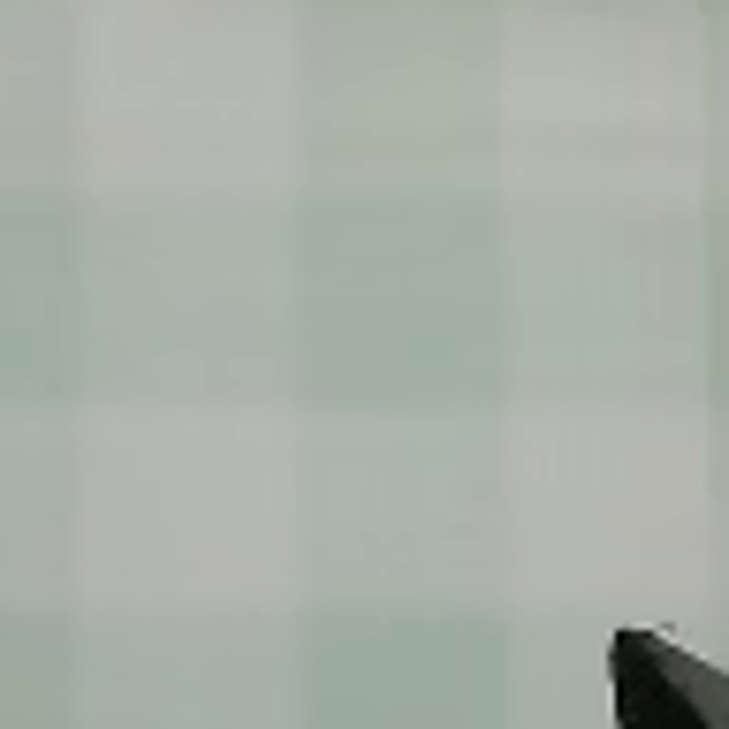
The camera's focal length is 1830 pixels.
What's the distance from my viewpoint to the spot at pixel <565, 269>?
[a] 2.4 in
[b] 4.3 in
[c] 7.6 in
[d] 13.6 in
[d]
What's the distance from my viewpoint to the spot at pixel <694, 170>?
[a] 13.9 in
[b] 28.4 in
[a]
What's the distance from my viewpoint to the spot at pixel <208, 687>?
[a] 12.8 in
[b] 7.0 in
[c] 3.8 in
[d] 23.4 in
[a]
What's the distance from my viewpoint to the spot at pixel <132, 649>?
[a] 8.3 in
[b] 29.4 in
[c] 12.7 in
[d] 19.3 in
[c]
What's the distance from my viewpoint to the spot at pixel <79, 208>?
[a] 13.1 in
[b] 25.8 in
[a]
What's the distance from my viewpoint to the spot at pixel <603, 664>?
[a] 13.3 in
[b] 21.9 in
[a]
